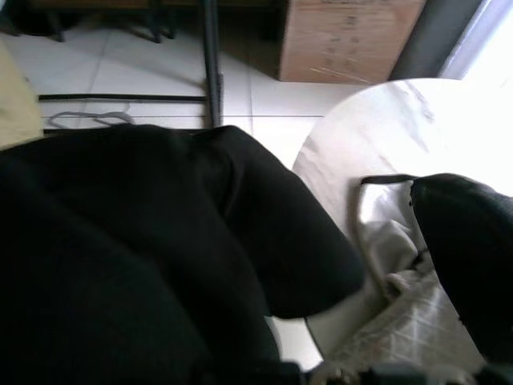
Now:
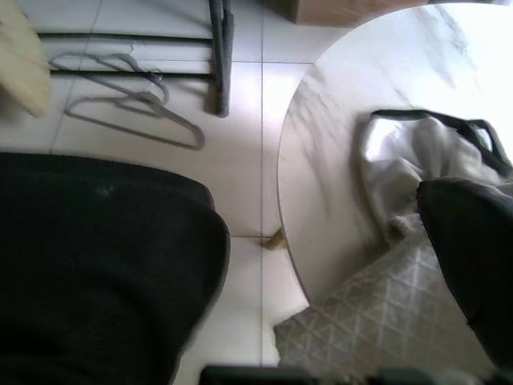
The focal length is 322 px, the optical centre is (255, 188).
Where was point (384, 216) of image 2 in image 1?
[381, 273]
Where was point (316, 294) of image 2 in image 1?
[329, 351]
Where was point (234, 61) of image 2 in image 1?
[225, 116]
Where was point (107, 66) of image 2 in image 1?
[105, 124]
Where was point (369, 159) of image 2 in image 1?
[364, 221]
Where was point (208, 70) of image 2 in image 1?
[200, 125]
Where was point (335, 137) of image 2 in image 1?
[332, 202]
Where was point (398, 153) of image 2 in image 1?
[388, 215]
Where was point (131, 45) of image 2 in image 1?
[128, 104]
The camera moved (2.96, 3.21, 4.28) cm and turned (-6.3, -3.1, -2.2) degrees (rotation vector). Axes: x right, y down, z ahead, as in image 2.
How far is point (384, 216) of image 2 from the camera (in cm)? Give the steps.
Same point in image 1: (381, 273)
Lens distortion: small
With the camera's turn undone = (381, 273) rotated by (6.3, 3.1, 2.2) degrees = (396, 243)
Parallax in y = 243 - 216 = 27 px
Pixels from centre = 243 - 188 = 55 px
Depth = (focal length × move down - pixels from centre × move ahead) / parallax = (322 × 3.21 - 55 × 4.28) / 27 = (1033.62 - 235.4) / 27 = 798.22 / 27 = 29.6 cm
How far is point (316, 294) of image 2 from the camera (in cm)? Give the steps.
Same point in image 1: (329, 351)
Lens distortion: small
With the camera's turn undone = (329, 351) rotated by (6.3, 3.1, 2.2) degrees = (338, 313)
Parallax in x = 338 - 316 = 22 px
Pixels from centre = 338 - 255 = 83 px
Depth = (focal length × move right - pixels from centre × move ahead) / parallax = (322 × 2.96 - 83 × 4.28) / 22 = (953.12 - 355.24) / 22 = 597.88 / 22 = 27.2 cm
